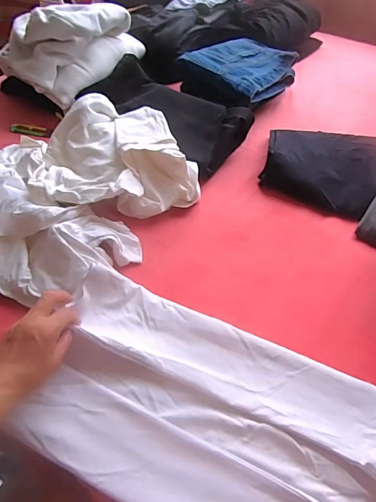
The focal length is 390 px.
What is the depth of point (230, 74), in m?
0.93
